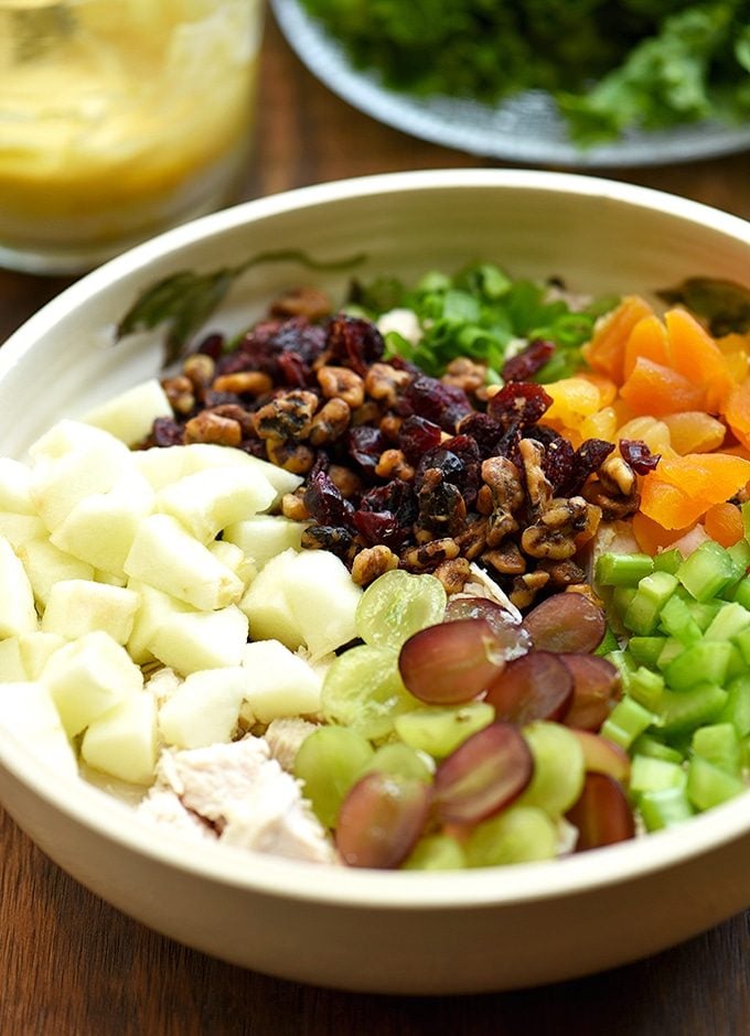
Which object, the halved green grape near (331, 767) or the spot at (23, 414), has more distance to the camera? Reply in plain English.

That would be the spot at (23, 414).

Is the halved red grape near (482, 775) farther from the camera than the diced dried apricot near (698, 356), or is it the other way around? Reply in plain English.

The diced dried apricot.

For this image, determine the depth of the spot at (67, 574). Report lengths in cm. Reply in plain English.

It's roughly 37.9 cm from the lens.

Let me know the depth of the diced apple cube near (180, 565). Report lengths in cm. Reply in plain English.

That's 36.8 cm.

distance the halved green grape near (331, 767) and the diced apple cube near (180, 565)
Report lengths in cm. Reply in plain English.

About 5.5 cm.

